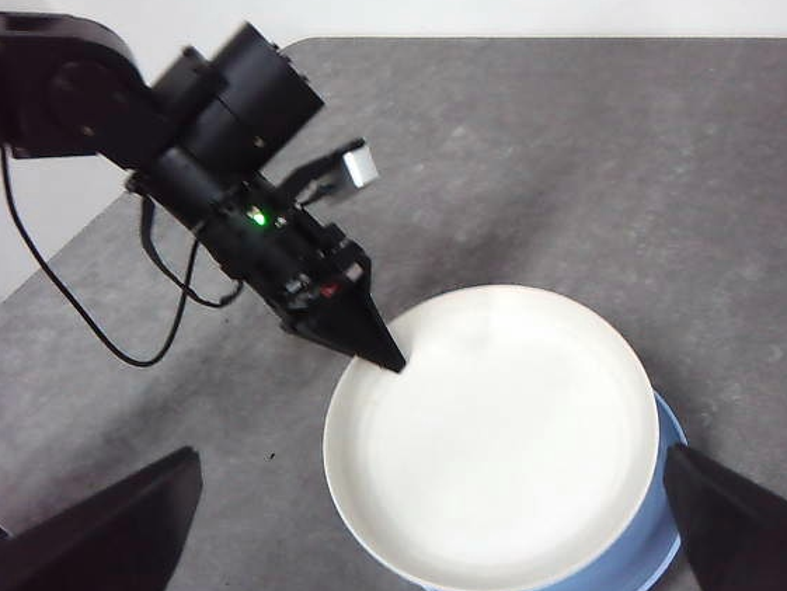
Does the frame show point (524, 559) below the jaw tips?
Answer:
Yes.
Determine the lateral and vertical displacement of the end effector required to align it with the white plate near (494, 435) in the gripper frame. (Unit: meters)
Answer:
Right: 0.038 meters and down: 0.139 meters.
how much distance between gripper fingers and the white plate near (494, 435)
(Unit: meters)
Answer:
0.273 meters.
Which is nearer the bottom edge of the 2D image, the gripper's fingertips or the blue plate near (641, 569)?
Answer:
The blue plate near (641, 569).
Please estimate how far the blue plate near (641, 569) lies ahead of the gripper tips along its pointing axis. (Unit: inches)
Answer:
7.5 inches.
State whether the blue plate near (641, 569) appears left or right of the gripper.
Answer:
Right.
